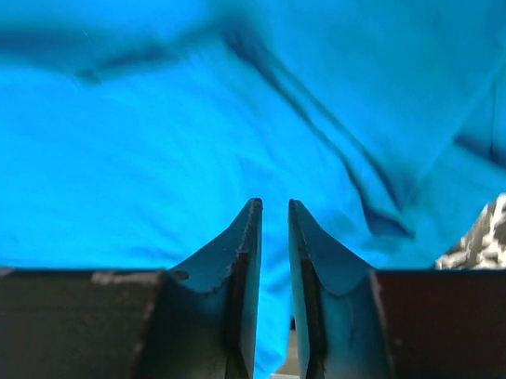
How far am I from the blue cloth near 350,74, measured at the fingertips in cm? 6.9 centimetres
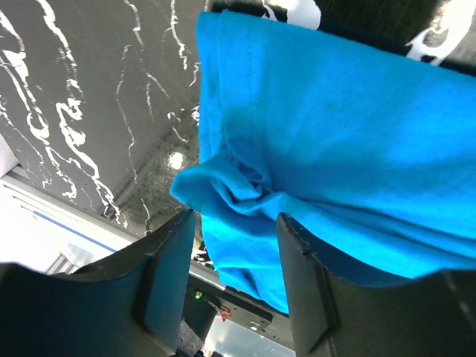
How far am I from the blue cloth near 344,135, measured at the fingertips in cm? 6.6 centimetres
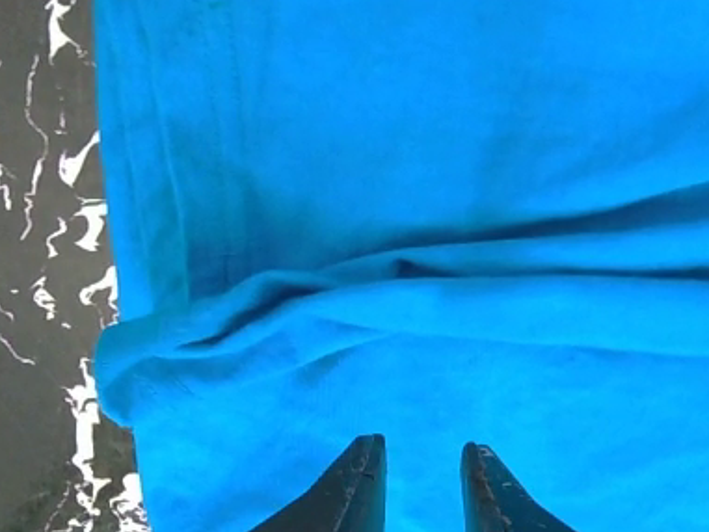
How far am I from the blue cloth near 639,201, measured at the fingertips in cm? 9.1 centimetres
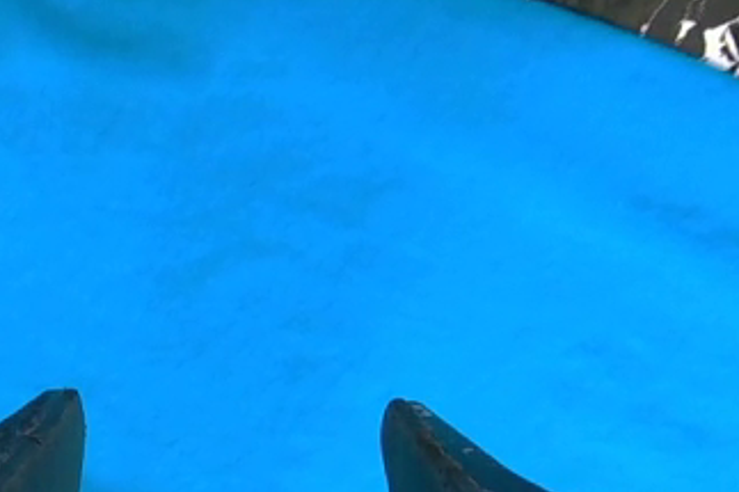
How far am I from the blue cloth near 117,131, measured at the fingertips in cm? 10.5 centimetres
